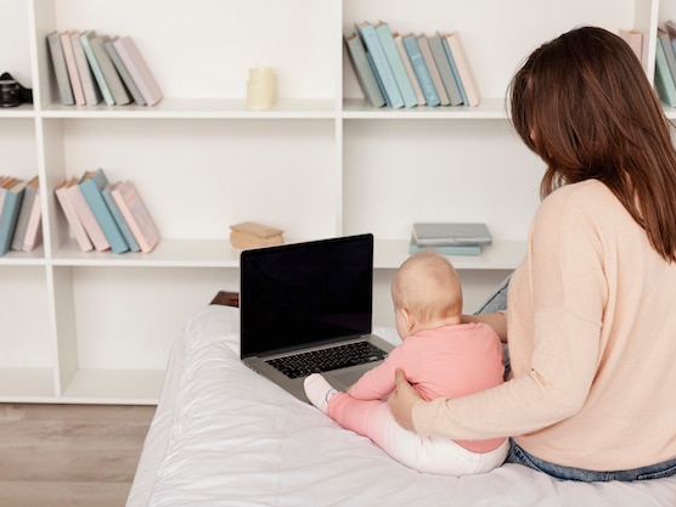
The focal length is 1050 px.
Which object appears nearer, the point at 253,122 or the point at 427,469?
the point at 427,469

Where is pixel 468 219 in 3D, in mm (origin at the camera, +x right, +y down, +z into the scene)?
(408, -106, 3286)

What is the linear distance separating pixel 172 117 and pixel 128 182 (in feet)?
1.15

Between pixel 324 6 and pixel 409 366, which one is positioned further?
pixel 324 6

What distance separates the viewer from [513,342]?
168cm

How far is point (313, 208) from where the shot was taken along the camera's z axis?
3.28 metres

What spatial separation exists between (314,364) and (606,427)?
2.37ft

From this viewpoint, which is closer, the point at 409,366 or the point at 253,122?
the point at 409,366

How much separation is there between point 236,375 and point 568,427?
698 mm

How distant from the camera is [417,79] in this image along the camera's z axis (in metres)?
2.99

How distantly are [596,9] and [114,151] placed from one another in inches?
59.6

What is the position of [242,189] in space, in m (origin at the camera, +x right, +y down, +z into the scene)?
(-0.30, -0.20, 3.28)

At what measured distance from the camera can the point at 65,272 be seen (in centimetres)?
328

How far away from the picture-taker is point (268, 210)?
3295mm

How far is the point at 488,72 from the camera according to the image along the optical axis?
10.3ft

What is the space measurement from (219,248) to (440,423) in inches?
68.2

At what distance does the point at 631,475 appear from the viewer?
1.68 m

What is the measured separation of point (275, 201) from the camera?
328 centimetres

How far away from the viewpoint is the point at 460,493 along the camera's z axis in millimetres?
1636

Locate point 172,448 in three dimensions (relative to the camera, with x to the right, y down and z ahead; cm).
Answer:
(-29, 34, 183)

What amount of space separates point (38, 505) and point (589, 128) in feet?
5.79
